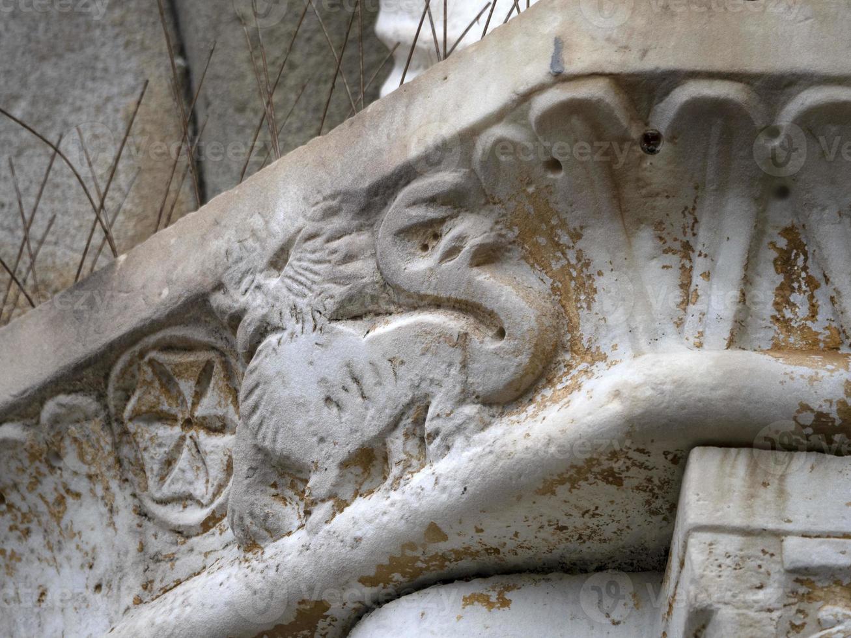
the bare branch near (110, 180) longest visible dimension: 0.2m
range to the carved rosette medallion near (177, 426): 1.5m
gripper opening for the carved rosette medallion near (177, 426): 0.1m
